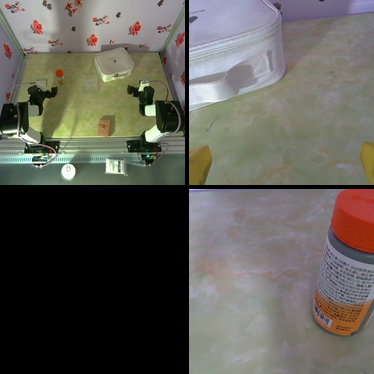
- i need the depth for point (349, 209)
Use a full sentence.
- Point (349, 209) is at a depth of 5.1 inches.
- Which has the larger distance to the camera, the orange-capped bottle @ (363, 265) or point (256, 279)? Use a full sentence.
- Of the orange-capped bottle @ (363, 265) and point (256, 279), the camera is farther from point (256, 279).
- Point (336, 319) is how far from the camera? Use a full sentence.
- The camera sees point (336, 319) at a depth of 6.9 inches.
- Depth reading at point (195, 333)? Use a full sentence.
- The z-distance from the camera to point (195, 333) is 7.5 inches.
